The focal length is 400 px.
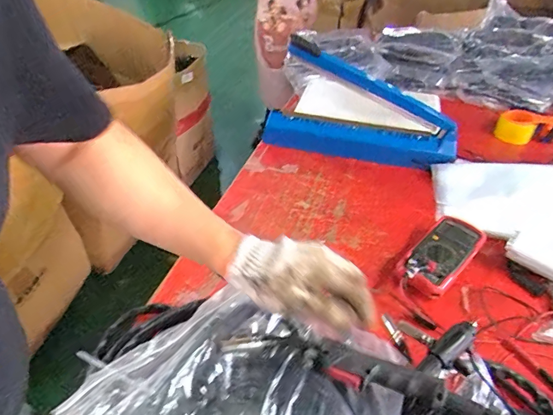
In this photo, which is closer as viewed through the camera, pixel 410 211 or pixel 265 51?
pixel 410 211

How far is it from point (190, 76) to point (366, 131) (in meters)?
1.116

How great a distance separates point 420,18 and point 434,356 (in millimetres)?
1778

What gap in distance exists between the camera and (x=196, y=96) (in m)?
1.969

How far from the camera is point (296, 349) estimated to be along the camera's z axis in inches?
19.63

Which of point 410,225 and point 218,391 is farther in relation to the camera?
point 410,225

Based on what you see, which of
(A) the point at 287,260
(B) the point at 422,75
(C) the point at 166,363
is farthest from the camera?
(B) the point at 422,75

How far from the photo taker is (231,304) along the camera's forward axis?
1.729ft

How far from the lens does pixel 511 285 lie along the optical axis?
747mm

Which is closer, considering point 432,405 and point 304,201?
point 432,405

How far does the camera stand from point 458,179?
3.225ft

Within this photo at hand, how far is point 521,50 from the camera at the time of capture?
120.6 cm

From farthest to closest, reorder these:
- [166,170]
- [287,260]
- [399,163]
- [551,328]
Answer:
1. [399,163]
2. [551,328]
3. [166,170]
4. [287,260]

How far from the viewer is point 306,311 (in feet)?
1.286

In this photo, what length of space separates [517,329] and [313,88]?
87.9 centimetres

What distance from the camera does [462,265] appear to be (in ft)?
2.436

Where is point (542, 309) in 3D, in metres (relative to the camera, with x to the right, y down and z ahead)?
(0.474, 0.182, 0.708)

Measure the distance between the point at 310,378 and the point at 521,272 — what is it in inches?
20.59

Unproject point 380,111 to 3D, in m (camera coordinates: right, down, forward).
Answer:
(0.262, -0.243, 1.005)

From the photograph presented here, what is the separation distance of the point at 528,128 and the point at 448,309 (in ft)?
2.304

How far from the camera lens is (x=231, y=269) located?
410mm

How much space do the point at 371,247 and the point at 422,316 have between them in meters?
0.194

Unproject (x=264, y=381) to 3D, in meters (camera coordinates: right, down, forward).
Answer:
(-0.014, 0.209, 0.477)
